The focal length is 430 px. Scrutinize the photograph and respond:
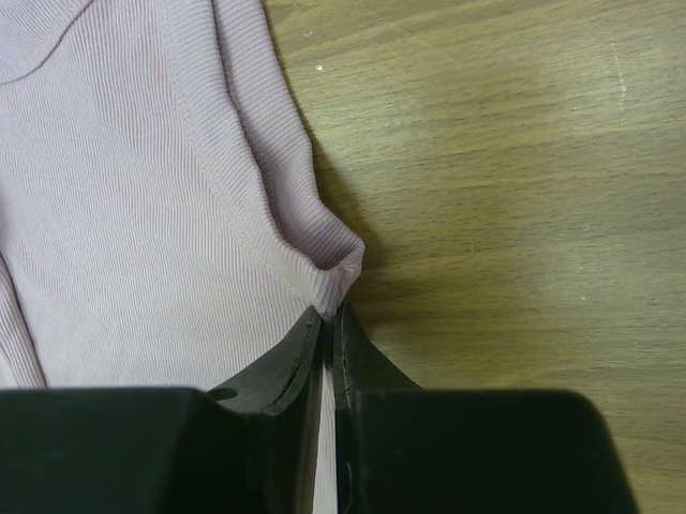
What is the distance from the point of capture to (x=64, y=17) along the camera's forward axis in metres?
0.16

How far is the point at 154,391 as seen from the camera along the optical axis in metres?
0.03

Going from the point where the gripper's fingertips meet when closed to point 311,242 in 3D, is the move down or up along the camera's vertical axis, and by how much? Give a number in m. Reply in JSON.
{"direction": "up", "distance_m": 0.025}

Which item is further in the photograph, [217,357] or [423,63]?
[217,357]

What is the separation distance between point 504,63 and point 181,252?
5.37 inches

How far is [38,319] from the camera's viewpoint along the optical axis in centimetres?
22.0

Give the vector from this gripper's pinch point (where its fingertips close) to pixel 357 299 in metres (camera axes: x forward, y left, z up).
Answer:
(0.008, -0.010, 0.005)

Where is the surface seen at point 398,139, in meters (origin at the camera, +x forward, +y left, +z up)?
(0.136, -0.017, 0.039)

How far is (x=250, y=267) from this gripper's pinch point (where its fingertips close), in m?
0.04

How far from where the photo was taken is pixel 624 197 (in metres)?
0.12

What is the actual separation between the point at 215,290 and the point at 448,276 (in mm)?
93

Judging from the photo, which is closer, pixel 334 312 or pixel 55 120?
pixel 334 312

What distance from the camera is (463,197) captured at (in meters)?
0.13

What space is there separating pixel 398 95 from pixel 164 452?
0.407 feet

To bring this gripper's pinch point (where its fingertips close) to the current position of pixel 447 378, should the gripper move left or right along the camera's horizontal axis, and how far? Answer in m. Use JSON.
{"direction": "right", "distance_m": 0.043}

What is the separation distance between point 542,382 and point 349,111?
11.2cm

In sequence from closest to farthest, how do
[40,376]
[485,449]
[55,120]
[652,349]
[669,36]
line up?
[485,449]
[669,36]
[652,349]
[55,120]
[40,376]

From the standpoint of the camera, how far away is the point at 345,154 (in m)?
0.14

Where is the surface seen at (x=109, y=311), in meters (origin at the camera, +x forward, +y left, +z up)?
(0.198, 0.111, -0.024)

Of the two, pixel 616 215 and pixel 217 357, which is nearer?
pixel 616 215

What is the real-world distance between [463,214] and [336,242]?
0.04m

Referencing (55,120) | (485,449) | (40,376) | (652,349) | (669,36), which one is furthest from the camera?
(40,376)

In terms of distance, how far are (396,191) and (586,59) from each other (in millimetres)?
64

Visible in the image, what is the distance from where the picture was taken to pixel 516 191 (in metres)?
0.13

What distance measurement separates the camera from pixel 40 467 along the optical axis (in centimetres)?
3.0

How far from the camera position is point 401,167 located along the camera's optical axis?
5.44 inches

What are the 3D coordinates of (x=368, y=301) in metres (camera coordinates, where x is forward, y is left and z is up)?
(0.156, -0.008, -0.015)
